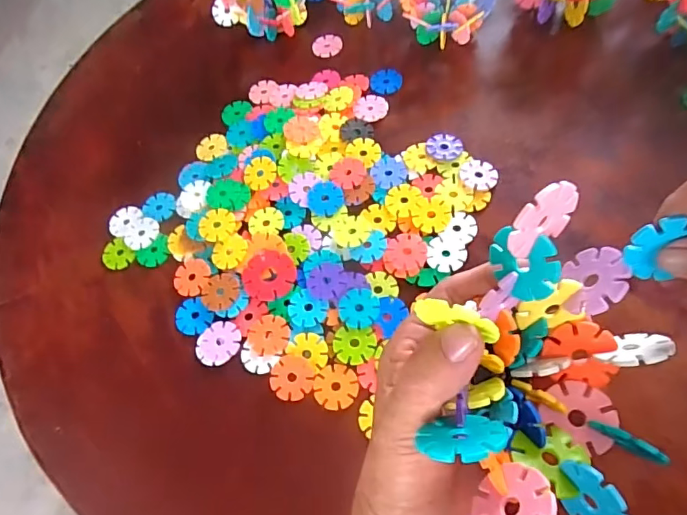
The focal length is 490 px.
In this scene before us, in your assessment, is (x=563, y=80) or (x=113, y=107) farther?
(x=113, y=107)

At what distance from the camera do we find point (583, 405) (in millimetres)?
220

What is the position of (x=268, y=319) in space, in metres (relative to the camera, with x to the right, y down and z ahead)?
(-0.058, 0.048, 0.379)

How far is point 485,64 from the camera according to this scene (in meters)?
0.485

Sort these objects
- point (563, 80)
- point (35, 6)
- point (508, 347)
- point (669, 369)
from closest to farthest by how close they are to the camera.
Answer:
1. point (508, 347)
2. point (669, 369)
3. point (563, 80)
4. point (35, 6)

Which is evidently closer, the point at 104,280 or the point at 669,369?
the point at 669,369

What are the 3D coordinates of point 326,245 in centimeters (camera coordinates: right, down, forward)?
(-1.4, -1.0, 40.5)

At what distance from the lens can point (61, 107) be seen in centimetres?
54.1

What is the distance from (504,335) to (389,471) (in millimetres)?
75

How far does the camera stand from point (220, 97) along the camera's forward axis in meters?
0.517

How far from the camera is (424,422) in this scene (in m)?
0.184

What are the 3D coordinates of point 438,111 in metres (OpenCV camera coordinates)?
(0.089, -0.137, 0.459)

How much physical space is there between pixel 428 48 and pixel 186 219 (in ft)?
0.972

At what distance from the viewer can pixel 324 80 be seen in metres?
0.496

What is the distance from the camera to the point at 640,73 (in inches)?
17.90

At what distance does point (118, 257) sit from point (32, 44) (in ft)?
4.369

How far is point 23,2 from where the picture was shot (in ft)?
4.785

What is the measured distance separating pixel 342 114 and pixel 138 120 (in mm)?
222

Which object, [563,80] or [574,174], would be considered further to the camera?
[563,80]

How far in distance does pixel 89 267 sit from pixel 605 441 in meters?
0.408

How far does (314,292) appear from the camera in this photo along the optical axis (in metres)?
0.383

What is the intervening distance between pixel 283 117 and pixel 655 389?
14.61 inches

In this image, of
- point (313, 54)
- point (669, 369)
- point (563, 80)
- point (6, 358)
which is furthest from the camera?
point (313, 54)
